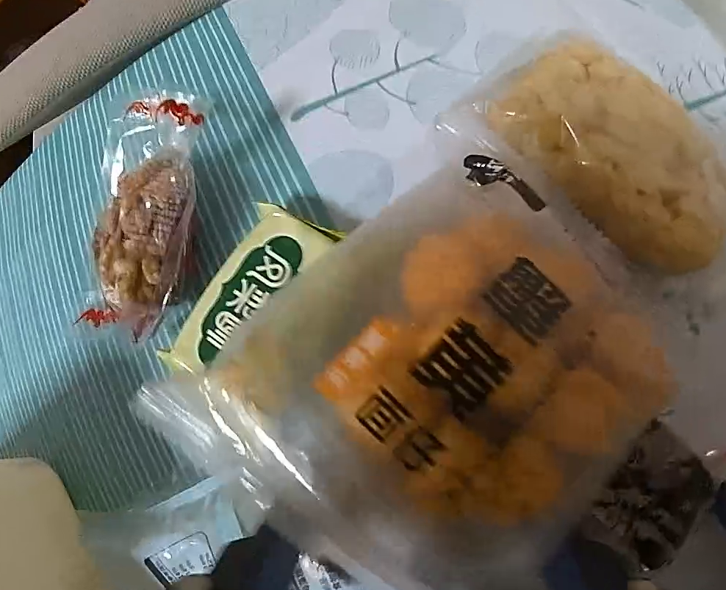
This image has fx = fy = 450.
the small nut-bar pack observed depth (millimetres) ... 135
pale yellow crispy cake pack position in the image ... <615, 183>
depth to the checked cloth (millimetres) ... Can't see any checked cloth.
